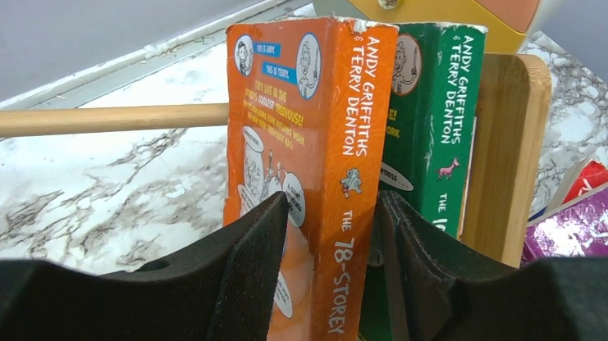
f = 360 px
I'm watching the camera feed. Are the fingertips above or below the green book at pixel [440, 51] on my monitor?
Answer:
below
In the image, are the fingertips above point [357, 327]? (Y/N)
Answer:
Y
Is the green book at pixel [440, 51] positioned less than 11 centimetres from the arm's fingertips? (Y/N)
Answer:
Y
